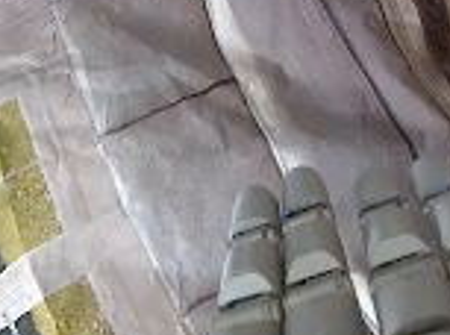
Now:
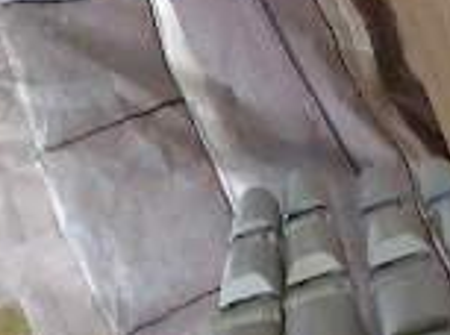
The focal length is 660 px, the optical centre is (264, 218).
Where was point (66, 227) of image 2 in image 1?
[128, 206]
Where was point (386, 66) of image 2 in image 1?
[435, 36]
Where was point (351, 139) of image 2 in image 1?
[401, 111]
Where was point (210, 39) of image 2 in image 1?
[259, 19]
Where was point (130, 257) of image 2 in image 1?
[190, 233]
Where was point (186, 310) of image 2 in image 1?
hidden
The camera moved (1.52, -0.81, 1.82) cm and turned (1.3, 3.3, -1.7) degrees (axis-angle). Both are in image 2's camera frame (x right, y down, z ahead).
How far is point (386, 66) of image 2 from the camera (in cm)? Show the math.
Same point in image 1: (435, 36)
Lens distortion: small, but non-square pixels can throw off triangulation
Estimated depth: about 63.7 cm
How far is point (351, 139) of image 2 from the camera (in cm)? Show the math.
Same point in image 1: (401, 111)
Lens distortion: small, but non-square pixels can throw off triangulation
Estimated depth: about 61.9 cm
